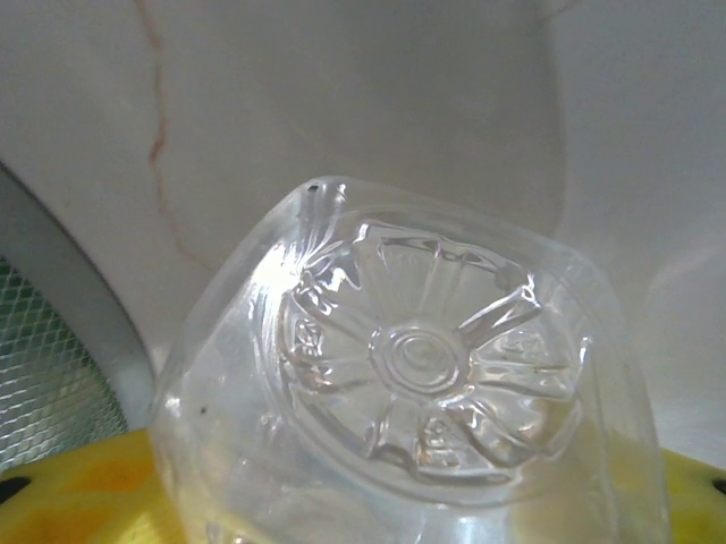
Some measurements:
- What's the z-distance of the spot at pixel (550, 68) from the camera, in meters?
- ~0.061 meters
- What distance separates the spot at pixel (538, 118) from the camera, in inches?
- ~2.6 inches
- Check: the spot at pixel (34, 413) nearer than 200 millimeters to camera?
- yep
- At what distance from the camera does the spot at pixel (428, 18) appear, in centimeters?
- ~6.2 centimeters
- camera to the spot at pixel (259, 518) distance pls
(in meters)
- ~0.068 meters
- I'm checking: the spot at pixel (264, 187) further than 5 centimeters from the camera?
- yep
